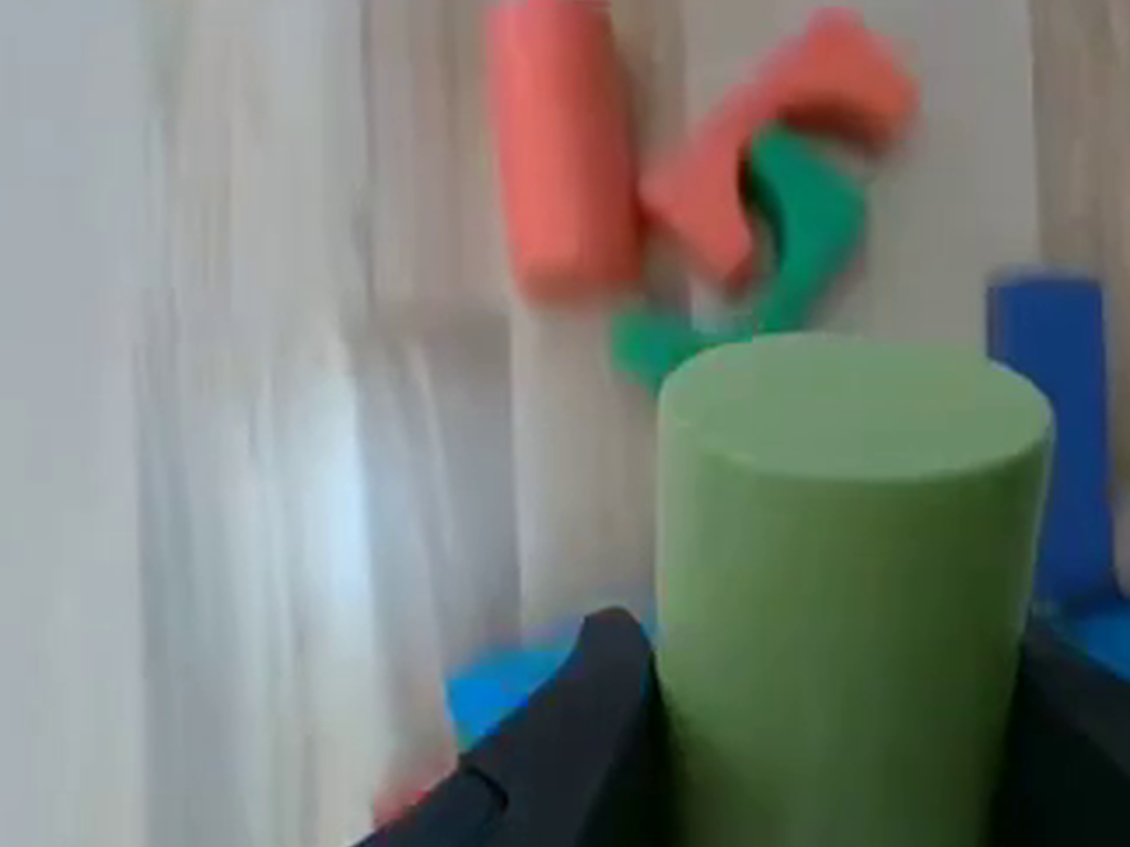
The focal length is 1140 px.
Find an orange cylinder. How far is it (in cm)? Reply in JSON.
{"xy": [551, 54], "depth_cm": 24.7}
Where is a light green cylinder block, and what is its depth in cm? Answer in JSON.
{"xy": [848, 449], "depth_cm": 7.8}
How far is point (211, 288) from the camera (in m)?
0.267
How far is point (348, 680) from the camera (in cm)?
26.6
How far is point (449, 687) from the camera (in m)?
0.244
